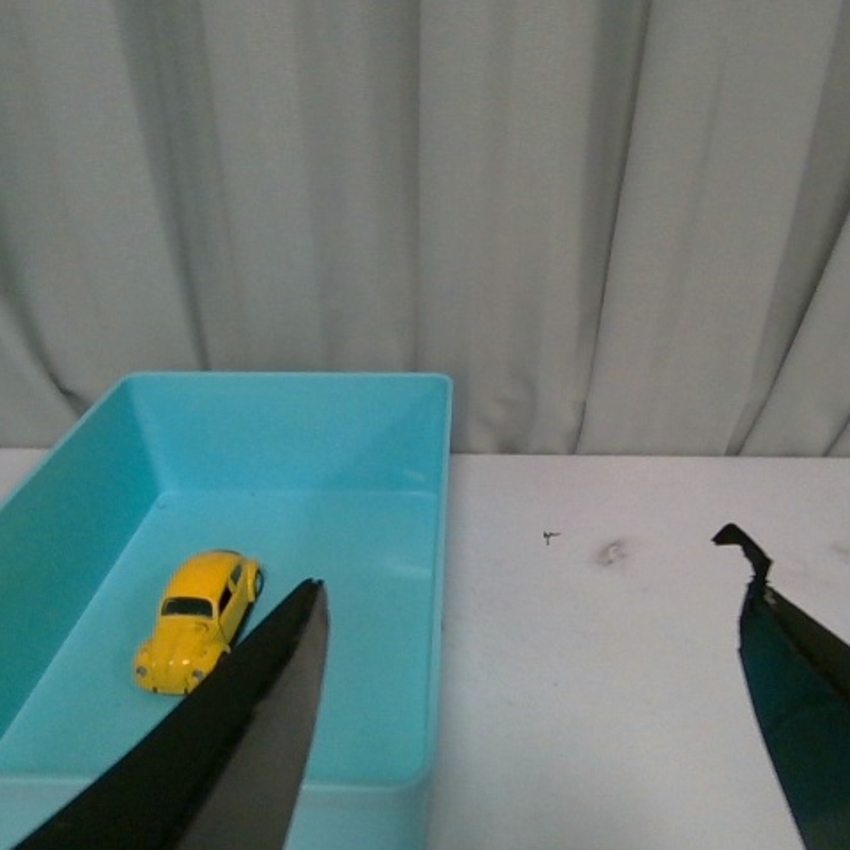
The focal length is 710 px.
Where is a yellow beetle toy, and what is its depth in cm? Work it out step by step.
Pixel: (197, 618)
Edge pixels: (161, 693), (232, 550)
Size in the image = √((232 - 161)² + (693 - 550)²) = 160 px
Actual size ≈ 9.0 cm
Distance from the camera = focal length · actual size / size in the image = 710 · 9.0 / 160 = 39.9 cm
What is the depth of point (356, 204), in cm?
48.1
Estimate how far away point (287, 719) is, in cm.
8.8
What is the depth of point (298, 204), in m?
0.475
